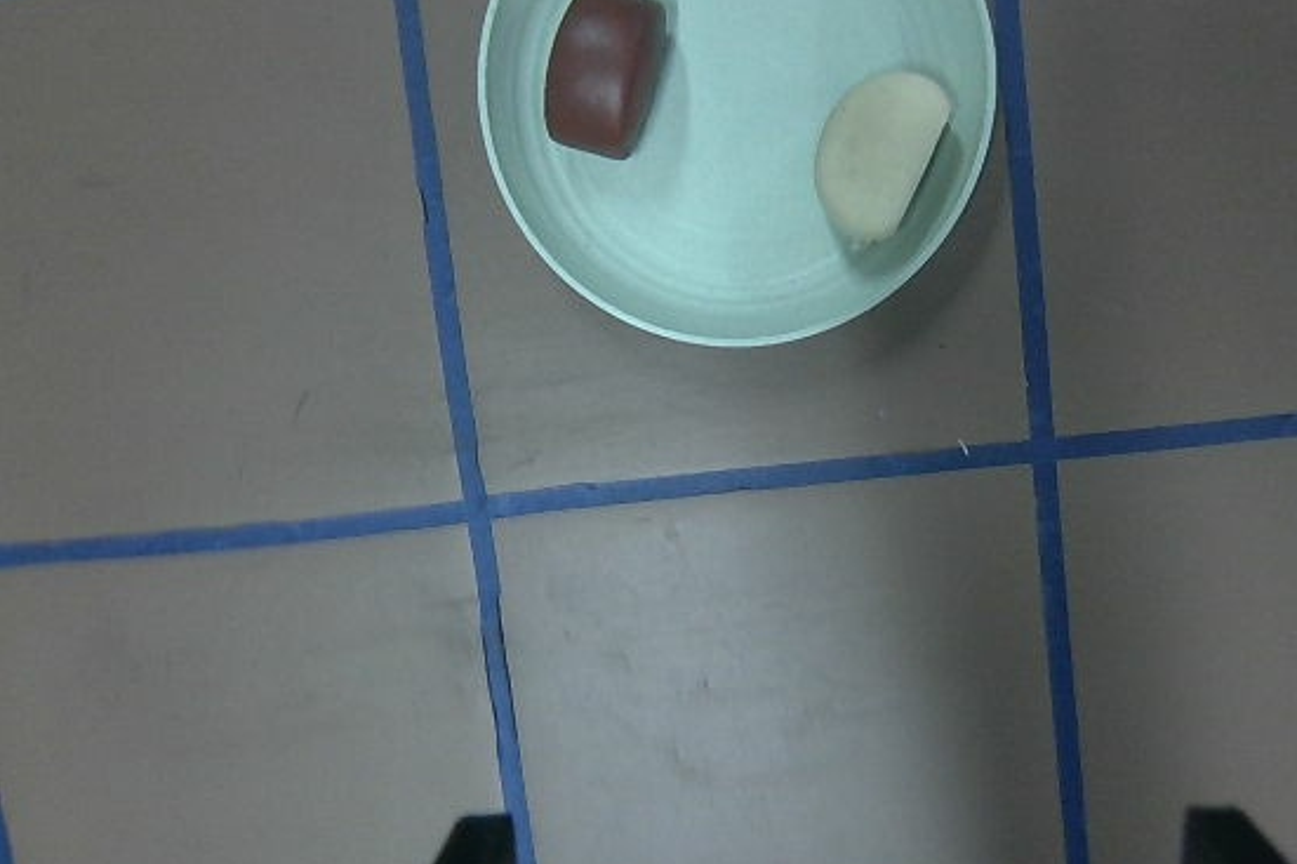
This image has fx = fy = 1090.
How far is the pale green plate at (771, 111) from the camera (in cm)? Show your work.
Actual size: about 19.7 cm
Edges: (481, 111), (992, 111)
Size in pixels = 992 - 481 = 511 px
Distance from the camera = focal length * actual size / size in pixels = 1090 * 19.7 / 511 = 42.0 cm
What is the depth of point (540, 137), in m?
0.440
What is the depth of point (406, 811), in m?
0.484
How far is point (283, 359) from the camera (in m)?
0.464
